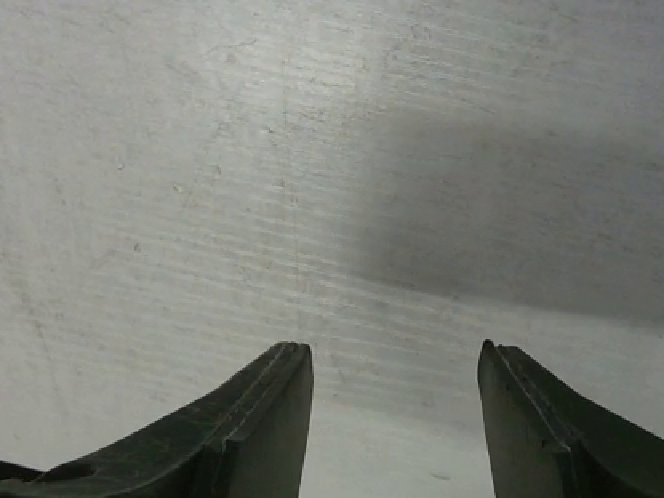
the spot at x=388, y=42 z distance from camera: 13.8 centimeters.
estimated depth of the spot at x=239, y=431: 9.0 centimeters.
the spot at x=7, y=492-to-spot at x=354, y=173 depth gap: 11.4 centimeters.
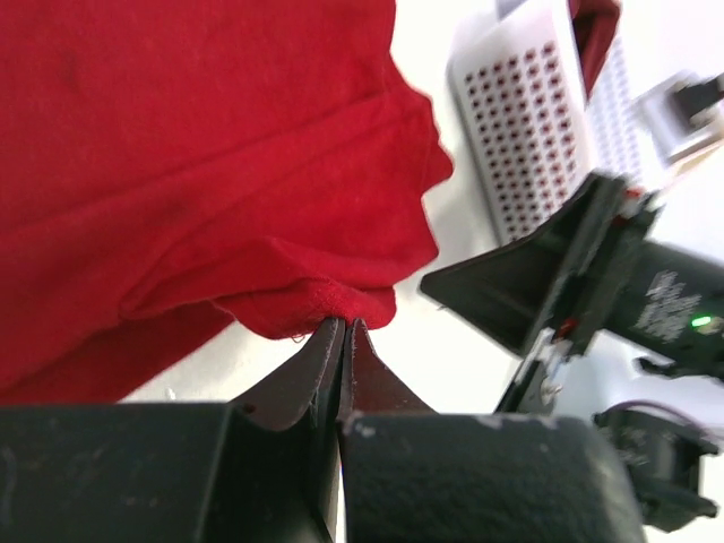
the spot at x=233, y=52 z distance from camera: 22.1 centimeters.
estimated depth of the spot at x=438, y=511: 2.9 centimeters.
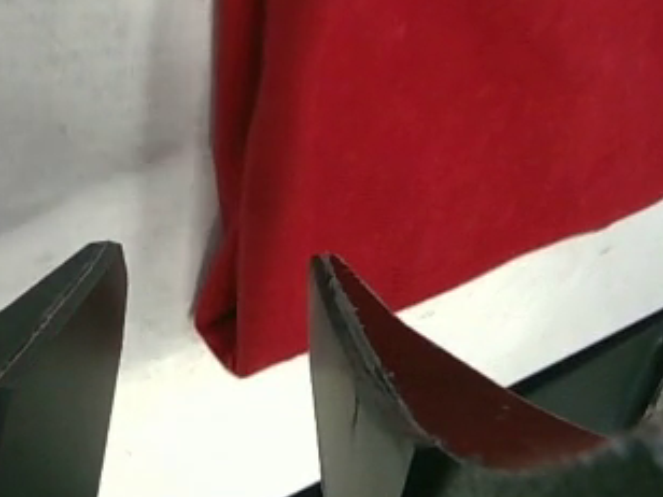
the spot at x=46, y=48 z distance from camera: 13.8 centimeters.
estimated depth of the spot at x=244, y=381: 23.1 centimeters.
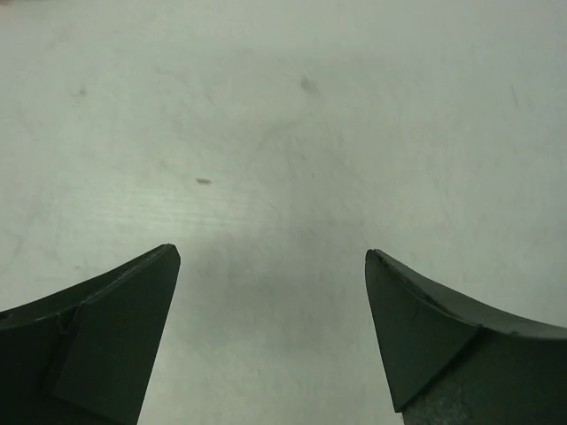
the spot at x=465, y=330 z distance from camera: 6.8 centimeters.
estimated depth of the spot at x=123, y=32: 29.8 centimeters.
